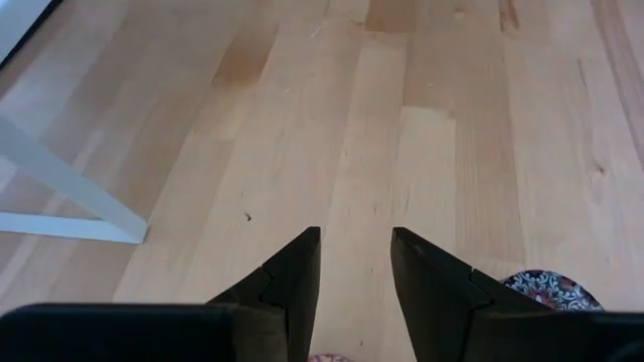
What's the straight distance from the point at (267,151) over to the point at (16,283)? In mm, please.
about 212 millimeters
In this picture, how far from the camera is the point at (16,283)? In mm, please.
about 241 millimeters
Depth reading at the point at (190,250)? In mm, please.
about 246 millimeters
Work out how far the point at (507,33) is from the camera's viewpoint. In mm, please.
about 340 millimeters
